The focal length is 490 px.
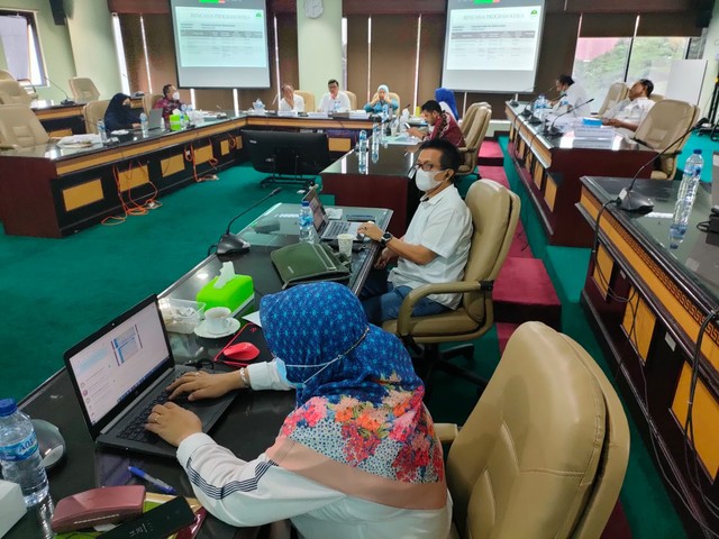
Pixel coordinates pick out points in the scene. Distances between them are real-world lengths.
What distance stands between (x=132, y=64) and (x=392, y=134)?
679 centimetres

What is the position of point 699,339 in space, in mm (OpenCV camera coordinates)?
(933, 193, 1354)

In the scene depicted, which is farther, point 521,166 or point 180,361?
point 521,166

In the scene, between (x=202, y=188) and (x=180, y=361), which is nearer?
(x=180, y=361)

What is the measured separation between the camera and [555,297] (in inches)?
105

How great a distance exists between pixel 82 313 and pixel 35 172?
5.61 feet

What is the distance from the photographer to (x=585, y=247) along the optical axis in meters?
3.63

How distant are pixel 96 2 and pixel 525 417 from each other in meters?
10.9

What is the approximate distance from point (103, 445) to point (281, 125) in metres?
6.27

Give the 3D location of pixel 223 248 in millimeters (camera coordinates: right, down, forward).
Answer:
(-590, -90, 2131)

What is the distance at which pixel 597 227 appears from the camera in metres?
2.47

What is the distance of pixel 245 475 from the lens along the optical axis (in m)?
0.89

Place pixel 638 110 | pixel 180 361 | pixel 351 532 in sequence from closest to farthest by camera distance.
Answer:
pixel 351 532, pixel 180 361, pixel 638 110

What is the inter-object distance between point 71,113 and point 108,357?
770cm

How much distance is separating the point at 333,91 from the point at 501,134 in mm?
3328

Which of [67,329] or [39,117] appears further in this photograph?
[39,117]

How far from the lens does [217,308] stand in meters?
1.56

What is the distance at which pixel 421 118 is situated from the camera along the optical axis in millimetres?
6930

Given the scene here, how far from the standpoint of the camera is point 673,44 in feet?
27.8

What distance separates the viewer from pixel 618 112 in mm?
5828

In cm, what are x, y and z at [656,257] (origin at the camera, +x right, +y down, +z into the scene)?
(105, -4, 175)

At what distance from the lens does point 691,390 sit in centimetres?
140

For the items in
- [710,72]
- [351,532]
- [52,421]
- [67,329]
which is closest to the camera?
[351,532]
